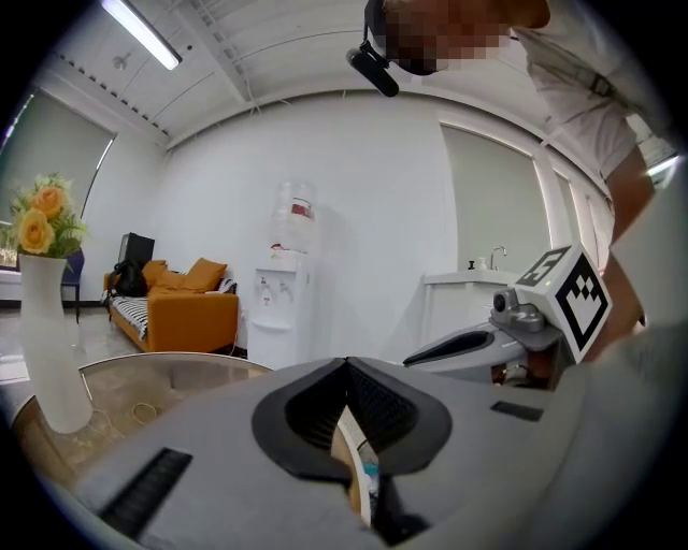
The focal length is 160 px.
Prompt: camera to pixel x=360, y=172 distance pls
Tell me briefly.
Response: Maybe 45.6 inches.

Prompt: Estimate the depth separation of pixel x=418, y=196 relative to pixel x=450, y=324. Tell me briefly.
Response: 16.0 inches, approximately.

Prompt: For the log: distance between pixel x=450, y=324 and pixel x=348, y=243? Tell me briefly.
Response: Around 31.5 inches.

Prompt: For this image, determine the depth of pixel x=348, y=243. Answer in a sentence.
Response: Its depth is about 44.2 inches.

Prompt: How far is pixel x=455, y=154 to pixel x=301, y=312? Tell me briefly.
Response: Somewhere around 79.2 inches.

